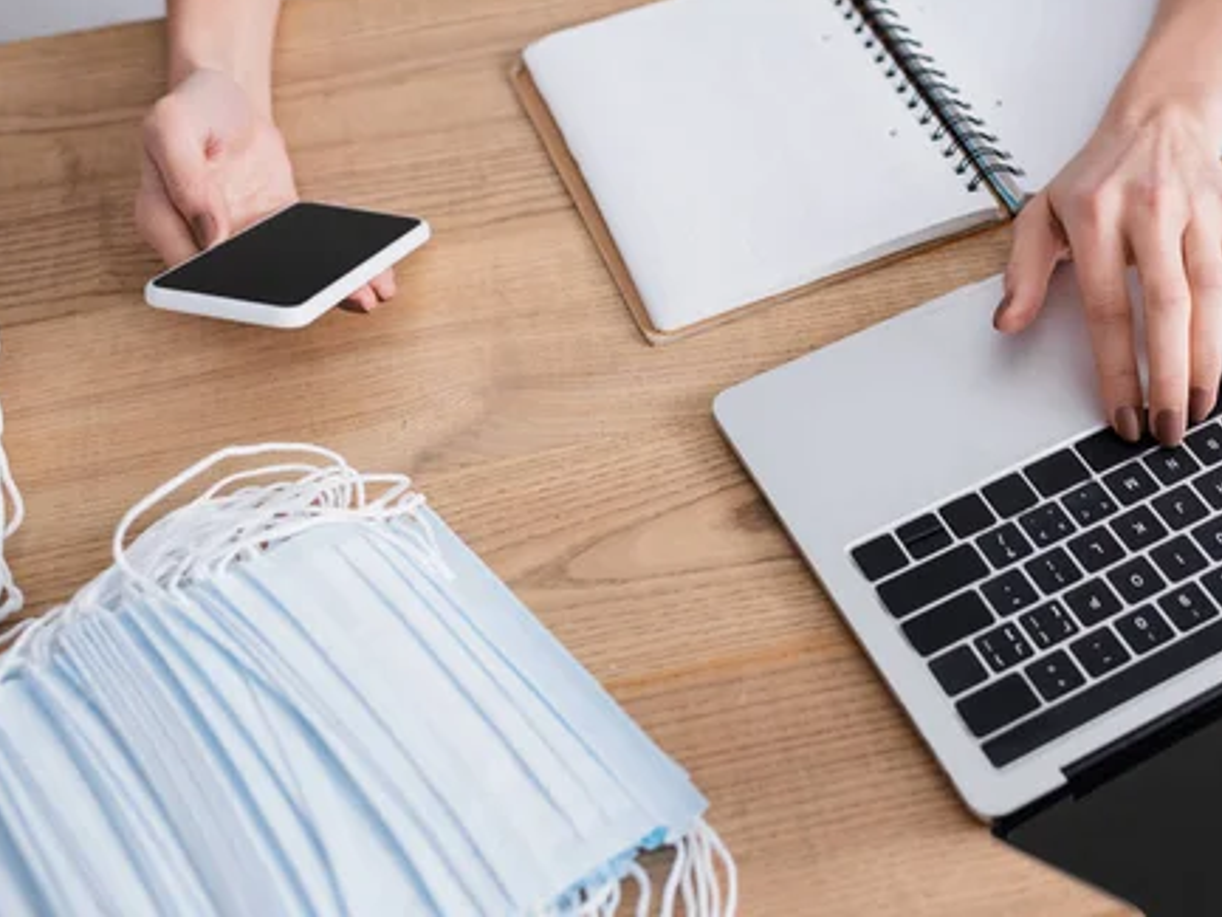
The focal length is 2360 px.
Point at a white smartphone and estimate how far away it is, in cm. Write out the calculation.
Pixel: (289, 266)
Opposite edges: (150, 303), (427, 227)
Size in the image = √((427 − 150)² + (303 − 227)²) = 287 px
True size ≈ 11.5 cm
Depth = focal length × true size / size in the image = 2360 × 11.5 / 287 = 94.6 cm
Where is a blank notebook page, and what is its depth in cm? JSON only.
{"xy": [1054, 18], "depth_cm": 106.1}
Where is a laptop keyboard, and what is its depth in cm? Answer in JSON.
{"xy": [1214, 520], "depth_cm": 85.9}
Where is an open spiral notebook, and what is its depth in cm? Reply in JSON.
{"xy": [856, 97], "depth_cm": 102.4}
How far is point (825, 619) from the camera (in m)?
0.854
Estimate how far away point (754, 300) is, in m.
0.952
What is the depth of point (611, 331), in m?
0.949
